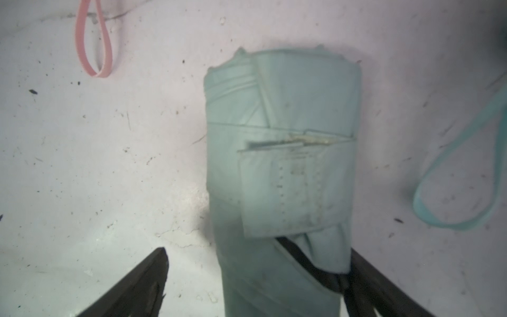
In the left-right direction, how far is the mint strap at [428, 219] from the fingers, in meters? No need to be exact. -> Right: 0.09 meters.
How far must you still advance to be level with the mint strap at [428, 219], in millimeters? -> Approx. 7 millimeters.
